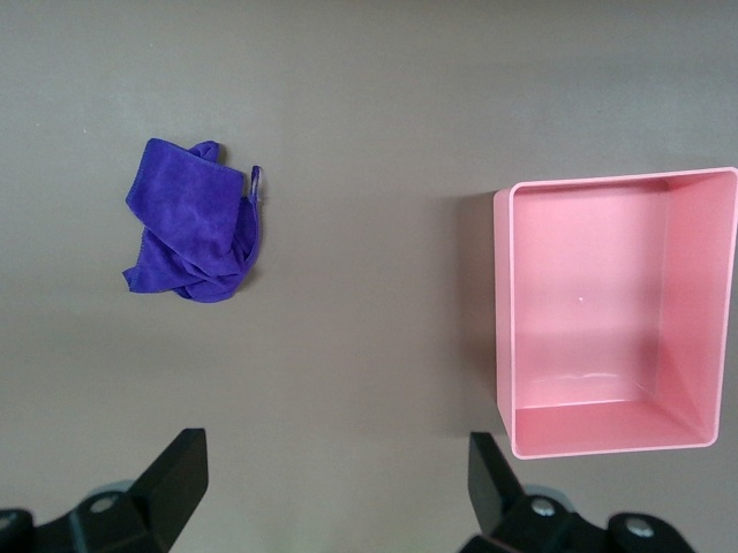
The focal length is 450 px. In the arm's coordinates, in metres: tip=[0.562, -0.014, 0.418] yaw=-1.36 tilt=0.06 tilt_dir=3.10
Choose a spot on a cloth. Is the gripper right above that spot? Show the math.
Cloth: at (198, 252)
Where the gripper would land: (365, 266)
Gap right in the picture ≈ -0.204 m
Gap up in the picture ≈ 0.024 m
Picture right, in the arm's axes = (cos(yaw), sin(yaw)) = (cos(-1.36), sin(-1.36)) = (0.209, -0.978)
Picture up, in the arm's axes = (-sin(yaw), cos(yaw)) = (0.978, 0.209)
Move = gap right × picture right + gap up × picture up = -0.204 × (0.209, -0.978) + 0.024 × (0.978, 0.209) = (-0.019, 0.205) m
Goal = tip + move = (0.562, -0.014) + (-0.019, 0.205) = (0.543, 0.191) m
Distance to move = √((-0.019)² + 0.205²) = 0.206 m
Lined up (within 0.02 m)? 0.206 ≥ 0.02, so no
